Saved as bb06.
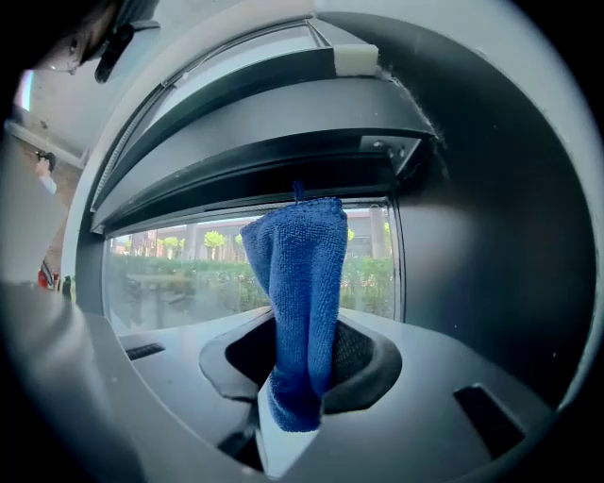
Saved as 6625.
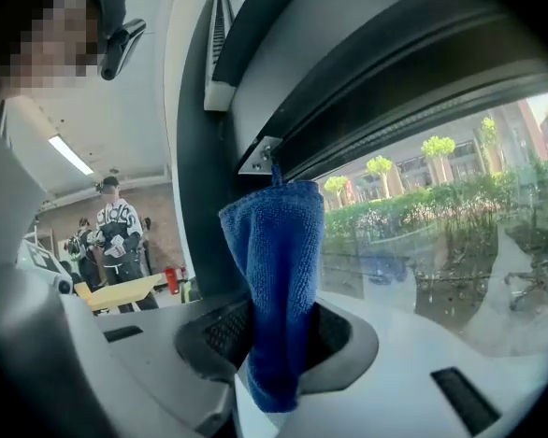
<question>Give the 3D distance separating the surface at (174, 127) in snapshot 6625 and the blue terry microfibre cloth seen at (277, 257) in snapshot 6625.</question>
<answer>259.7cm</answer>
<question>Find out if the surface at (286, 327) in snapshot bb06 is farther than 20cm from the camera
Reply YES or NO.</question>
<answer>NO</answer>
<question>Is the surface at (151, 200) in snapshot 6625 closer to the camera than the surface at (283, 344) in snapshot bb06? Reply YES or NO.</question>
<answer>NO</answer>
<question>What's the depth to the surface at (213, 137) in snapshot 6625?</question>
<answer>14.0cm</answer>
